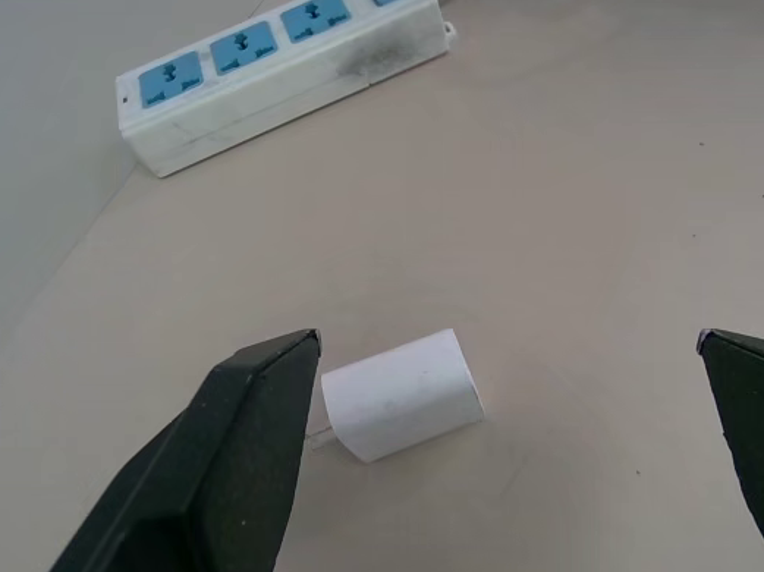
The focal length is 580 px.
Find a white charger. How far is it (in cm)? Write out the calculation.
Position in the image: (402, 395)
Opposite edges: (331, 424), (468, 372)
Size in pixels = sqrt((468 - 331)^2 + (424 - 372)^2) = 147 px
Actual size: about 4.6 cm
Depth = focal length * actual size / size in pixels = 580 * 4.6 / 147 = 18.1 cm
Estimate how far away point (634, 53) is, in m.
0.284
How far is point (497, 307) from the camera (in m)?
0.226
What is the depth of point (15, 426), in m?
0.247
